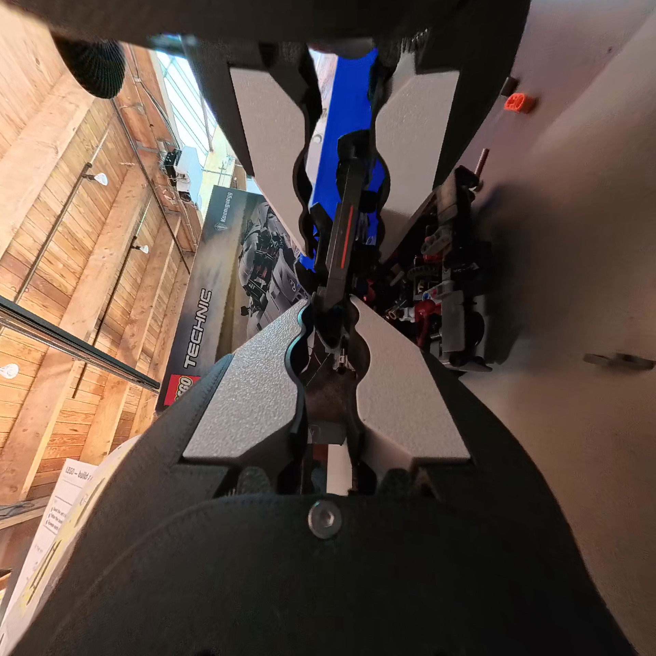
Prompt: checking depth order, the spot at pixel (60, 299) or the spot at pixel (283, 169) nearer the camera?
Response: The spot at pixel (283, 169)

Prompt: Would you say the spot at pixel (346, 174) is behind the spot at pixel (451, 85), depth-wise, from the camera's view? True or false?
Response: True

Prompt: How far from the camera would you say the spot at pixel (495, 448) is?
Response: Around 0.065 m

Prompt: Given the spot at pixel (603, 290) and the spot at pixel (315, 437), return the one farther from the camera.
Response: The spot at pixel (315, 437)

